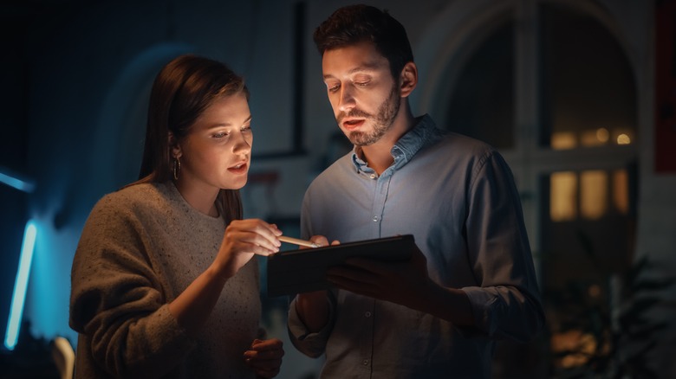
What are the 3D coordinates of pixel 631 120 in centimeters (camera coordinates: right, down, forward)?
(186, -44, 460)

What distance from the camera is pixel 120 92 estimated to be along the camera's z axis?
6914 mm

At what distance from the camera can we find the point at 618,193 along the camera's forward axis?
4566 millimetres

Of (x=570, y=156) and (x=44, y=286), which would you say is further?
(x=44, y=286)

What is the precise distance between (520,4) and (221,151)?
11.7 ft

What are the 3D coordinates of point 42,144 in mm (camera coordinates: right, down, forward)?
(-3056, -471, 7504)

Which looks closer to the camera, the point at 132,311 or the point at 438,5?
the point at 132,311

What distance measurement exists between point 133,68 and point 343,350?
5594mm

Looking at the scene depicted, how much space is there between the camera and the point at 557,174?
4781 mm

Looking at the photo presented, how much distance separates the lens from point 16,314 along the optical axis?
6.45 meters

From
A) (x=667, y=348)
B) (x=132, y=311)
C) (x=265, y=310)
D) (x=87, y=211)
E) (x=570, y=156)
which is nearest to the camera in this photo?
(x=132, y=311)

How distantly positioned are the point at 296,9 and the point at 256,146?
114 cm

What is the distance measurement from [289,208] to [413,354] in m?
4.00

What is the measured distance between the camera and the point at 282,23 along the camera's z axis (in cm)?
576

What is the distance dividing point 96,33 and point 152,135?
5794 millimetres

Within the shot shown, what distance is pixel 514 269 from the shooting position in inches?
64.6

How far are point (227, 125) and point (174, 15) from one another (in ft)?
16.2

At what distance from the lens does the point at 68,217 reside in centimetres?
721

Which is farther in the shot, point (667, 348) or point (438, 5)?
point (438, 5)

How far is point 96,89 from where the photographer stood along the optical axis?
704cm

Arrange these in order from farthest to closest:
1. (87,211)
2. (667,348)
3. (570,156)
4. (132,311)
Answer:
(87,211), (570,156), (667,348), (132,311)

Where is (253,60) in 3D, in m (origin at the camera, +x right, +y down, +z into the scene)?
(-0.69, -1.06, 5.91)

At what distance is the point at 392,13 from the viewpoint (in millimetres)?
4984
